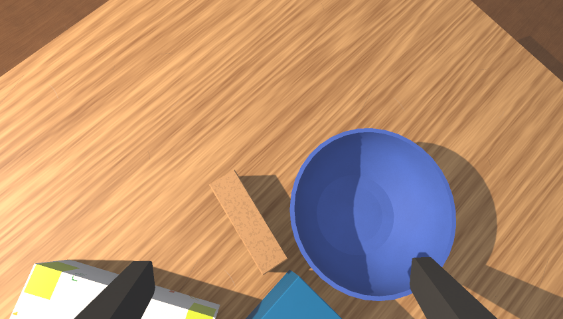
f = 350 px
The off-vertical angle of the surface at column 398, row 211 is 51°.
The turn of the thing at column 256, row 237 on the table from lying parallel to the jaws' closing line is 59°.
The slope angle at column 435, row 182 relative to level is 82°.
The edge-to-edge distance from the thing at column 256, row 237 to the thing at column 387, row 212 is 1.1 centimetres.
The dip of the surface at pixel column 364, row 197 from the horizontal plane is 0°.
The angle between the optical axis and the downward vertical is 14°.
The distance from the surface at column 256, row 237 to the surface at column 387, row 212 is 11.2 centimetres.
